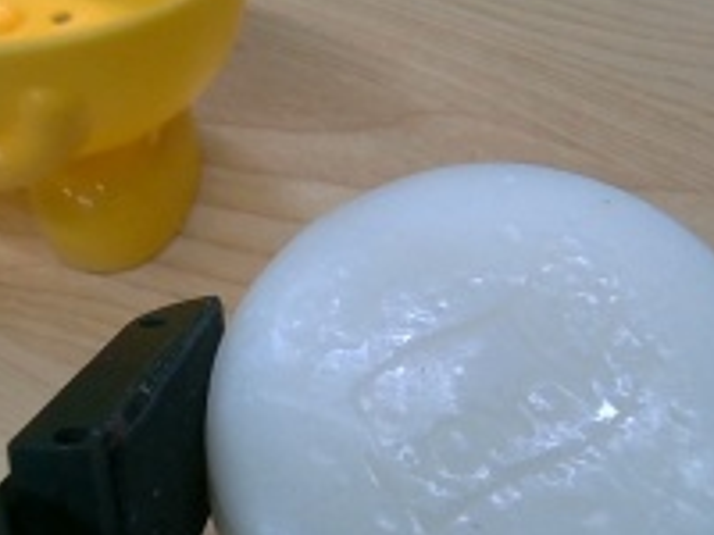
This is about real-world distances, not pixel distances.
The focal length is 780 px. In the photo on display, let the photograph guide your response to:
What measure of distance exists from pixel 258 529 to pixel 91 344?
0.083m

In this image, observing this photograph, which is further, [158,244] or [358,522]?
[158,244]

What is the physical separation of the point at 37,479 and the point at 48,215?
90mm

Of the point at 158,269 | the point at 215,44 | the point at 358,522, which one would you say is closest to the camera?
the point at 358,522

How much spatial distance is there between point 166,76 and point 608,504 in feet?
0.289

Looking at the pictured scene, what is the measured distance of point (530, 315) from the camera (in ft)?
0.252

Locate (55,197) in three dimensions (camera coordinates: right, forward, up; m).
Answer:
(-0.053, 0.144, 0.012)

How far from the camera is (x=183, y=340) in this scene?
0.281 feet

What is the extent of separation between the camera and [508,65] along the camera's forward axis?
0.179 meters

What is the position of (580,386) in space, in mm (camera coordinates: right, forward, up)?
(22, 73, -12)

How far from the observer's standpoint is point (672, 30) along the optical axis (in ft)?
0.597

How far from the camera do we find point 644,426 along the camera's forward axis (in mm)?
71

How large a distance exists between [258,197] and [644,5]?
0.347ft

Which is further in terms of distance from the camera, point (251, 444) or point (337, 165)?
point (337, 165)

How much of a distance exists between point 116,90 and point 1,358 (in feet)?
0.191

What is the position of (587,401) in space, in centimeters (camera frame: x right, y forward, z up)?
(2.2, 7.2, -1.3)

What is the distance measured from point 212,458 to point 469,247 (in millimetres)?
34

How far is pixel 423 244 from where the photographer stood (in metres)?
0.083

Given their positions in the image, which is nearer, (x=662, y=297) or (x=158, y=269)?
(x=662, y=297)

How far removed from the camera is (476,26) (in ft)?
0.615

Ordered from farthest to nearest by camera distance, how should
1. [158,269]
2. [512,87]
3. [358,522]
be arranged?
[512,87], [158,269], [358,522]

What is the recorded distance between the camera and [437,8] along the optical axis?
19.3 centimetres

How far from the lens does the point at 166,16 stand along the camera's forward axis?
0.110 m
